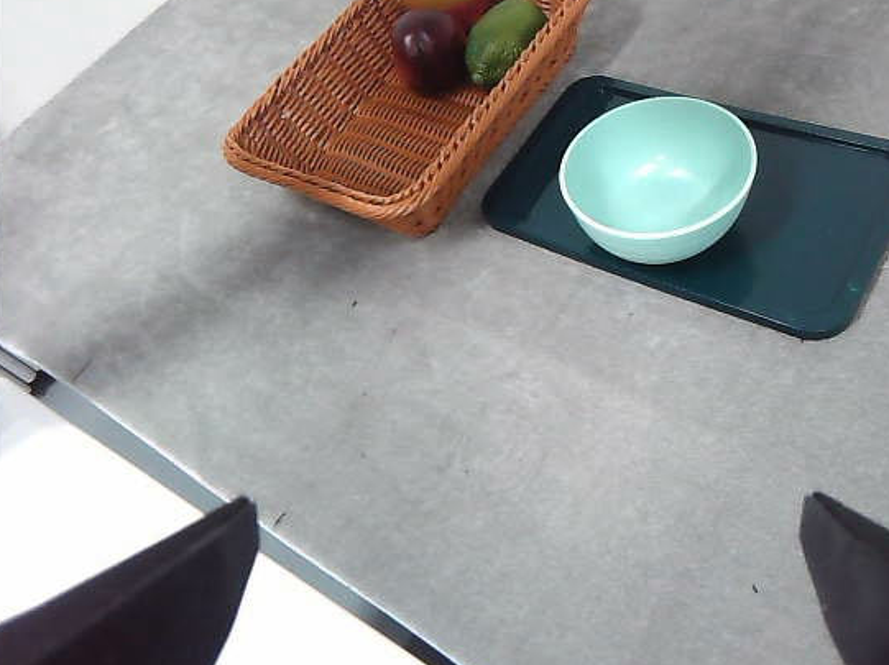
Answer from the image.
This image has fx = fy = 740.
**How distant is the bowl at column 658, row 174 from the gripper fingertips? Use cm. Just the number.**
41.9

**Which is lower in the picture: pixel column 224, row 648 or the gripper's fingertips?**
pixel column 224, row 648

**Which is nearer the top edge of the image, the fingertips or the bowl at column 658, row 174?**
the bowl at column 658, row 174

